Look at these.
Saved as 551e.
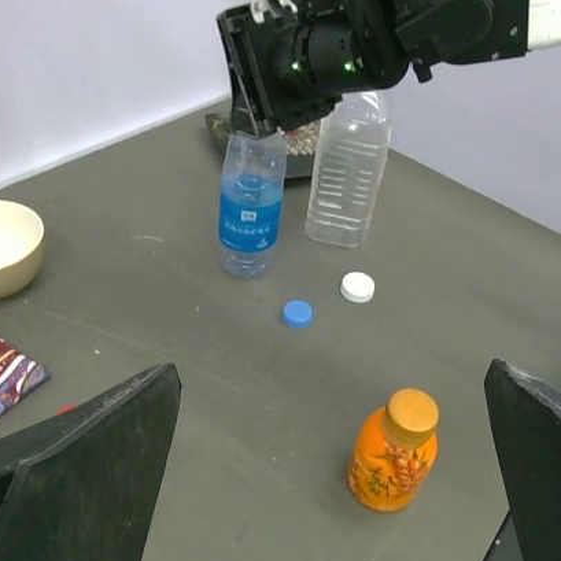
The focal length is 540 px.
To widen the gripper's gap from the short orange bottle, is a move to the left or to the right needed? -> left
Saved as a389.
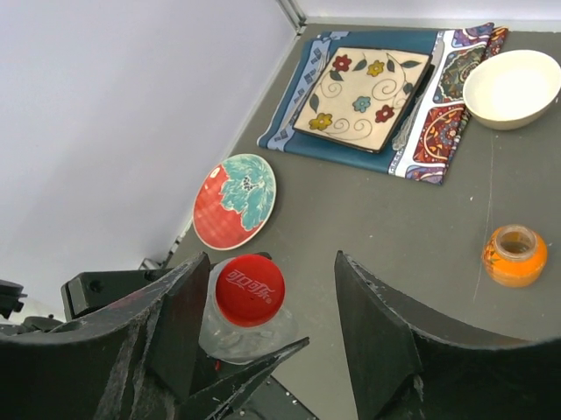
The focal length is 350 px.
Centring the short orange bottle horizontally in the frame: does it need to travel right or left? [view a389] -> left
